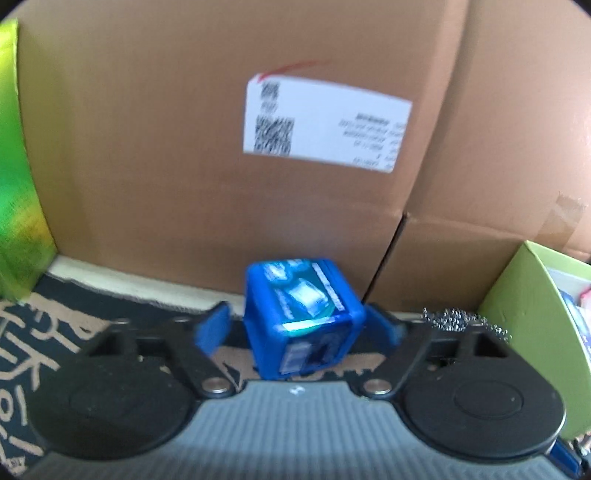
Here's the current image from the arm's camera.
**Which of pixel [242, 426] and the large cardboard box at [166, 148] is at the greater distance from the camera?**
large cardboard box at [166, 148]

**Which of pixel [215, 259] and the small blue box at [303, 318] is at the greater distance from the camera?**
pixel [215, 259]

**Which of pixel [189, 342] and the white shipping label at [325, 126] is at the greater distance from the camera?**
white shipping label at [325, 126]

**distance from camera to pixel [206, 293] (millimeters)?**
203

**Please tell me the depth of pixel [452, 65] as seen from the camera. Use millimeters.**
101

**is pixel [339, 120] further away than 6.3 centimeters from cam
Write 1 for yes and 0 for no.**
1

